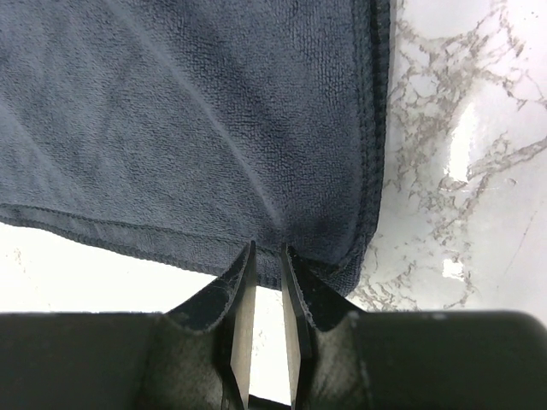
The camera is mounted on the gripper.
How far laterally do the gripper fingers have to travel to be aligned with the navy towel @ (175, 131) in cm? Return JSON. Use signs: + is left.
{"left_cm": 4.2}

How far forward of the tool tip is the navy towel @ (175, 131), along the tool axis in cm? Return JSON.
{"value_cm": 4.6}

